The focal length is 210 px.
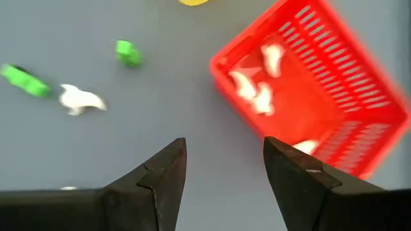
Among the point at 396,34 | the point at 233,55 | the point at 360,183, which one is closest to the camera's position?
the point at 360,183

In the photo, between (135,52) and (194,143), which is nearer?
(135,52)

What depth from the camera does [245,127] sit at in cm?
20.9

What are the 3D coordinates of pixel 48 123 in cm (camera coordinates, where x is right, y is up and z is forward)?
(-13.2, -0.7, 17.6)

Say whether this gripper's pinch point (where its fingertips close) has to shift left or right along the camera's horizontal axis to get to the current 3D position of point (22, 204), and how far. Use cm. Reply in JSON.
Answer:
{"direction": "left", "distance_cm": 4.2}

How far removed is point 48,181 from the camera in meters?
0.17

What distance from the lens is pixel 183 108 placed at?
0.651 ft

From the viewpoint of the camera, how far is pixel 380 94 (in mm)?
185

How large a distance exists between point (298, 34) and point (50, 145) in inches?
9.64

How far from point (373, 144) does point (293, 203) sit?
0.15m

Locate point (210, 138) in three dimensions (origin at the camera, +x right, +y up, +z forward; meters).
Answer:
(0.006, -0.022, 0.202)

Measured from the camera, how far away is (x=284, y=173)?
8.4 centimetres

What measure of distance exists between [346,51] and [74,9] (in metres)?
0.24

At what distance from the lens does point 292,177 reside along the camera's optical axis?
0.08m

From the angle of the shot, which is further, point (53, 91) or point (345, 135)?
point (345, 135)

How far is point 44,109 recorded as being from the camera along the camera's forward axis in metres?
0.18

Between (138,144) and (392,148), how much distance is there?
0.931 ft

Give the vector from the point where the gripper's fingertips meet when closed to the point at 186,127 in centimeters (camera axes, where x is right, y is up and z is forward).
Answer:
(-2.7, 0.7, 8.9)

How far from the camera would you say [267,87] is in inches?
8.35

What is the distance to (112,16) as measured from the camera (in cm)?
19.1

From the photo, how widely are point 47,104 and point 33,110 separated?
0.037 feet

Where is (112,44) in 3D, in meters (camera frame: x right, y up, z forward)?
(-0.084, 0.065, 0.190)

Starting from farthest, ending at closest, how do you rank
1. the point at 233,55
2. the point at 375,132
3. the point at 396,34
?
the point at 396,34, the point at 375,132, the point at 233,55

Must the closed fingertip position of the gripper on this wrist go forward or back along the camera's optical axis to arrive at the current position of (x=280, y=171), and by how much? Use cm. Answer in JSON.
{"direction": "back", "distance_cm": 2.2}

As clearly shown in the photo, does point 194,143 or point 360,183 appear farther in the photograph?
point 194,143

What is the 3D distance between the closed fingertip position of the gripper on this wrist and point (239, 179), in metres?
0.11

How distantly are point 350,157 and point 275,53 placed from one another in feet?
0.39
